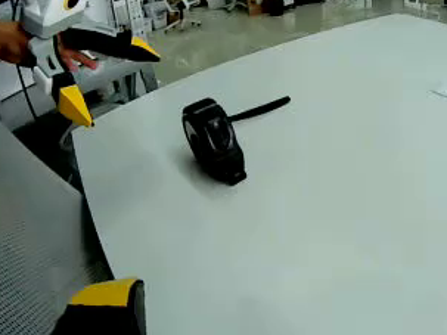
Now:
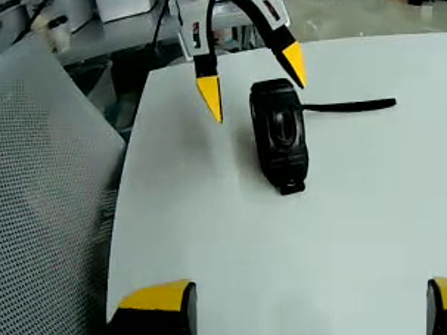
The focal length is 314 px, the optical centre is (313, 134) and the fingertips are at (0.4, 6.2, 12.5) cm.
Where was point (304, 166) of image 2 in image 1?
[241, 159]
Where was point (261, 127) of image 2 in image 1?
[201, 136]
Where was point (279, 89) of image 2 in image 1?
[206, 106]
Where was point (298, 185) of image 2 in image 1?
[242, 174]
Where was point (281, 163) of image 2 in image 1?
[223, 160]
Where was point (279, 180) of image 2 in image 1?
[224, 174]
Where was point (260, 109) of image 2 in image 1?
[196, 124]
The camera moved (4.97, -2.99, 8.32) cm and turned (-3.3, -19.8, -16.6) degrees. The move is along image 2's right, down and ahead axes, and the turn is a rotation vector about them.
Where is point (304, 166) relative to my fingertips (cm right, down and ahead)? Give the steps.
In image 1: (241, 159)
Lens distortion: small
Without the rotation = (241, 159) rotated by (3.3, 19.8, 16.6) degrees = (348, 135)
Disparity in x = 348 − 304 = 44 px
Pixels from centre = 348 − 313 = 35 px
Depth = (focal length × move right − pixels from centre × move ahead) / disparity = (314 × 4.97 − 35 × 8.32) / 44 = (1560.58 − 291.2) / 44 = 1269.38 / 44 = 28.8 cm
Right of the camera = (x − centre x) × depth / focal length = (304 − 313) × 28.8 / 314 = -0.8 cm
Down from the camera = (y − centre y) × depth / focal length = (166 − 134) × 28.8 / 314 = 2.9 cm
From the fingertips = (right, down, depth) − fingertips = (-0.8, 2.9, 28.8) − (0.4, 6.2, 12.5) = (-1.2, -3.3, 16.3) cm
Between the fingers? no
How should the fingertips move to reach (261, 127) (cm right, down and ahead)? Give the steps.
In image 1: (201, 136)
Lens distortion: too large to triangulate
Depth ≈ 28.6 cm
Right of the camera = (x − centre x) × depth / focal length = (261 − 313) × 28.6 / 314 = -4.7 cm
Down from the camera = (y − centre y) × depth / focal length = (127 − 134) × 28.6 / 314 = -0.6 cm
From the fingertips = (right, down, depth) − fingertips = (-4.7, -0.6, 28.6) − (0.4, 6.2, 12.5) = (-5.1, -6.8, 16.1) cm
Between the fingers? no
